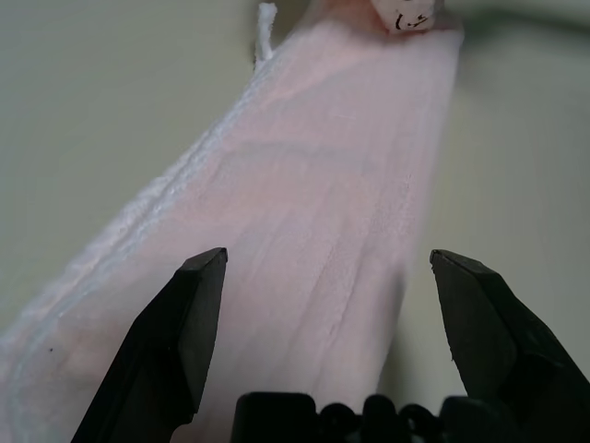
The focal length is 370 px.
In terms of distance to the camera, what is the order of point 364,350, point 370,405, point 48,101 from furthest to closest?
point 48,101 > point 364,350 > point 370,405

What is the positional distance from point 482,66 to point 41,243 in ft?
0.98

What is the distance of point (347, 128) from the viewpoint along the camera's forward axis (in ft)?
0.67

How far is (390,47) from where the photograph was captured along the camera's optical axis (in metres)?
0.25

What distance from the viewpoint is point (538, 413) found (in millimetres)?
73

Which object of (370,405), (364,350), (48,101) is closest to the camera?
(370,405)

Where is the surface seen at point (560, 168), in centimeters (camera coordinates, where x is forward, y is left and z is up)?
(21.1, -15.5, 3.4)

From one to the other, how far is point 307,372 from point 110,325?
7.5 centimetres

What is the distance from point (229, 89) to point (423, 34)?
0.15 m

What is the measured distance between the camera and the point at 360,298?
0.498 feet

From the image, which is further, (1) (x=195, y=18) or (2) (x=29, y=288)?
(1) (x=195, y=18)

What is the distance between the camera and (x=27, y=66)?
218 mm

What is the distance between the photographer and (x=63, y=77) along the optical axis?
0.706 ft

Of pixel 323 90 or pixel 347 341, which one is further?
pixel 323 90

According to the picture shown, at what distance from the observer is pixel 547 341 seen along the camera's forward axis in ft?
0.25

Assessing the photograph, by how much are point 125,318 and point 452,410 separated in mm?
117

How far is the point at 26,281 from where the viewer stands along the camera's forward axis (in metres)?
0.14

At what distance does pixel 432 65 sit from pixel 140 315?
0.806ft

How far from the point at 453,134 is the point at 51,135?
227 mm

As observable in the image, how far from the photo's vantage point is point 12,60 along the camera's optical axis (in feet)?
0.72

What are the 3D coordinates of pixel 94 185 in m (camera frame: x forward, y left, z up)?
(0.172, 0.096, 0.019)

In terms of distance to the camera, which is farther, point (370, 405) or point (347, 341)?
point (347, 341)

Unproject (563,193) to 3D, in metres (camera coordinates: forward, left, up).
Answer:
(0.200, -0.148, 0.018)
